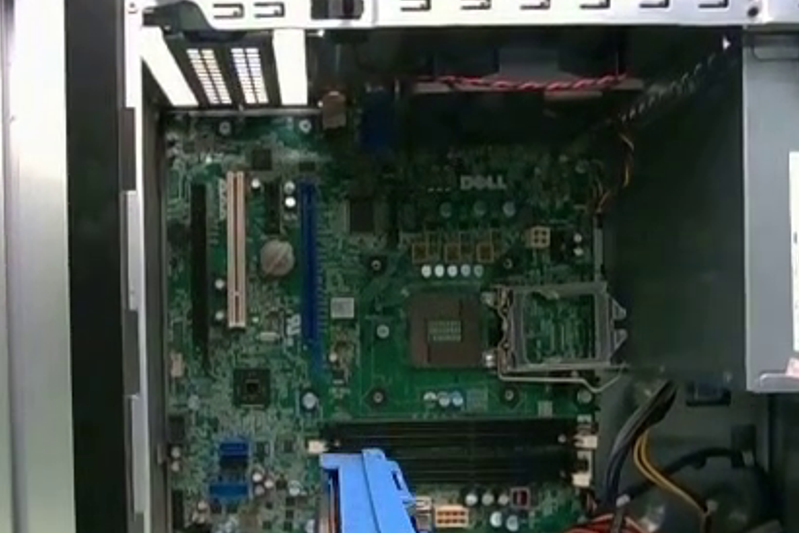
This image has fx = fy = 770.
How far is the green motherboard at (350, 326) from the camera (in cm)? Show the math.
Physical size ≈ 24.3 cm
Opposite edges: (168, 326), (607, 326)
Size in the image = 607 - 168 = 439 px
Depth = focal length × physical size / size in the image = 770 × 24.3 / 439 = 42.6 cm
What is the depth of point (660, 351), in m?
0.373
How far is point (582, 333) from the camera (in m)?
0.433
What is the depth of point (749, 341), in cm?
29.7
